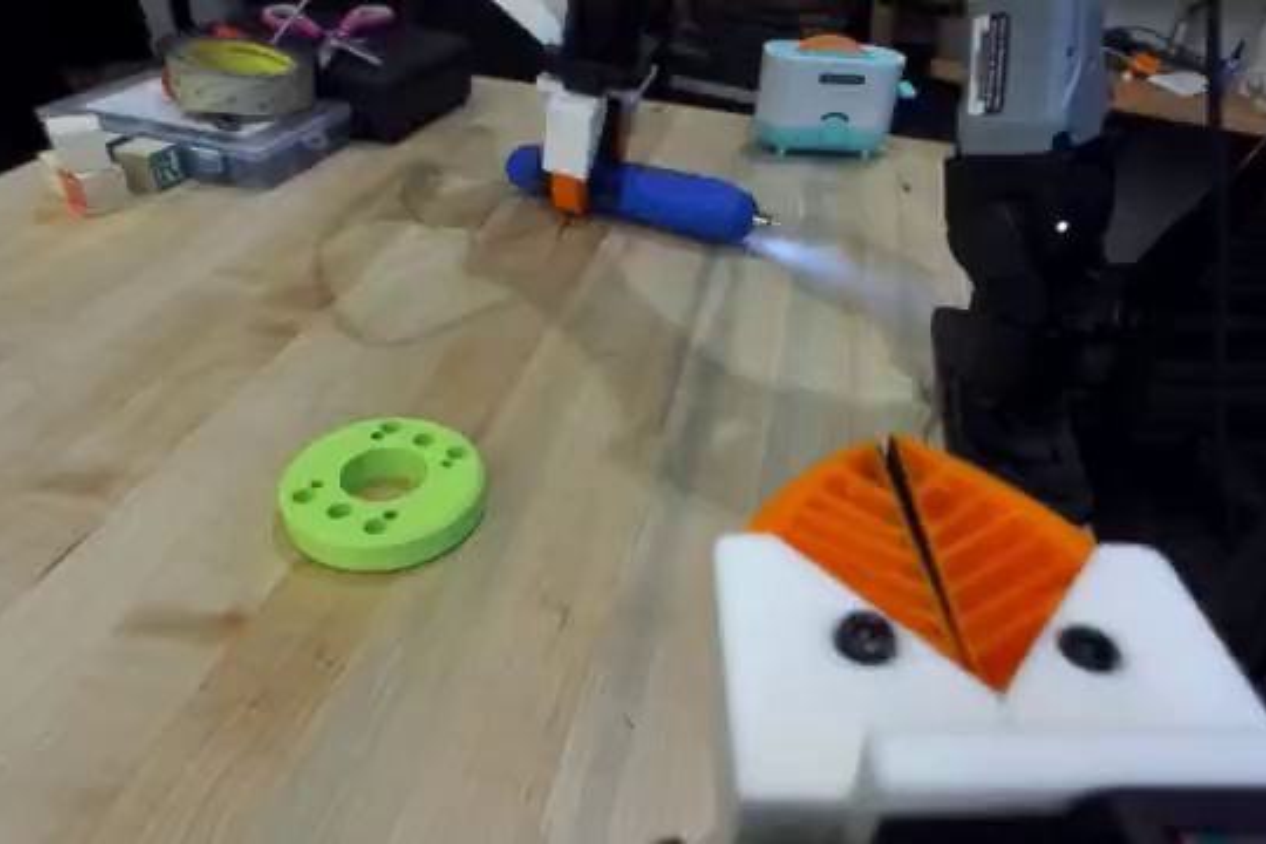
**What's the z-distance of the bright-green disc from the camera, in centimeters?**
~40.3 centimetres.

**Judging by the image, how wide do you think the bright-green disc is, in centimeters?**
~8.6 centimetres.

